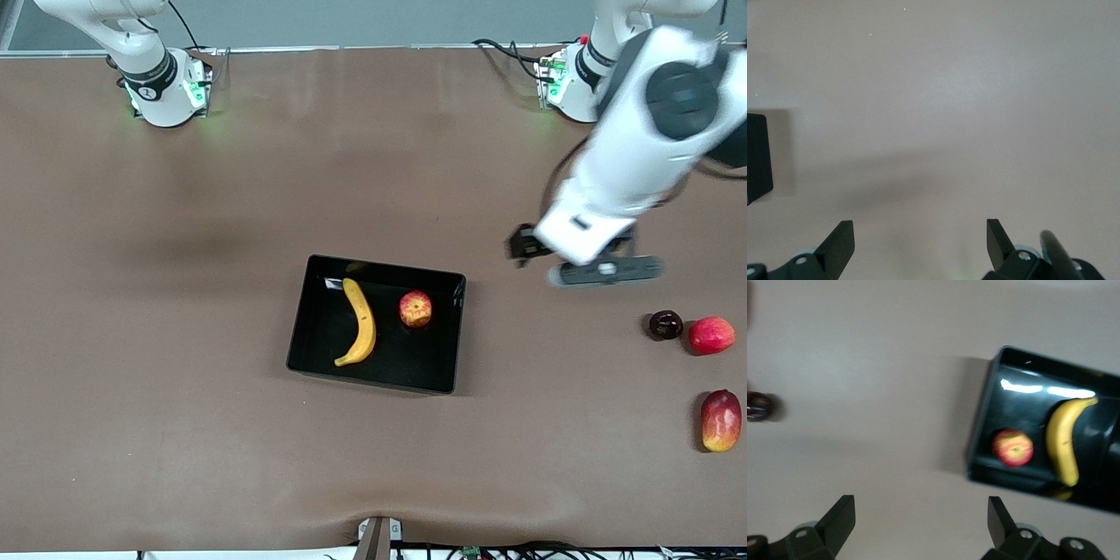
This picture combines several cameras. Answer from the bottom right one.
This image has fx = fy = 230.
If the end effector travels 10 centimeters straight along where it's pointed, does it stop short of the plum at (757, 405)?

Yep

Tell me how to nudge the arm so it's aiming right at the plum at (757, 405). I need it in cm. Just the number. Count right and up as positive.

(-33.3, 7.1)

